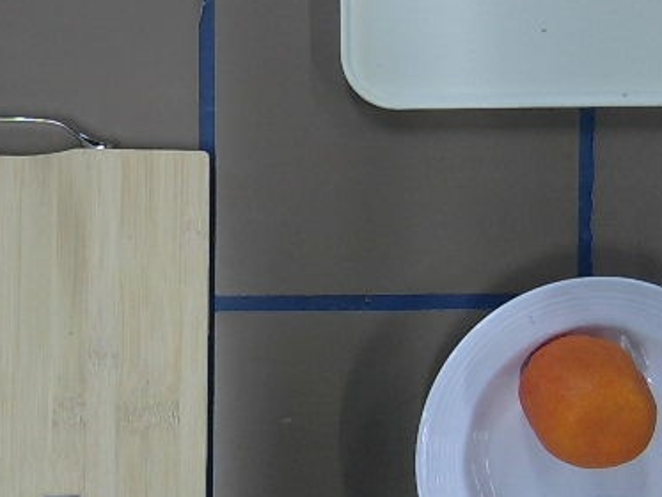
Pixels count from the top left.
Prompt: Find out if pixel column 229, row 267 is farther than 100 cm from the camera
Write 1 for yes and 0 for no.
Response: 0

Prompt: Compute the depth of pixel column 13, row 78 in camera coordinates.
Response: ~49.0 cm

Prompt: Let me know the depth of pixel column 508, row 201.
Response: ~53.3 cm

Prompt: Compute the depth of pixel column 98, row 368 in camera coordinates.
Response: ~49.1 cm

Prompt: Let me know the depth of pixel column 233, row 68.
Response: ~50.7 cm

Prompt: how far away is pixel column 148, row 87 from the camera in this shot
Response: ~50.1 cm

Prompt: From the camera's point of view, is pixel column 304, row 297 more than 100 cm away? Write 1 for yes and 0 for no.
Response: 0

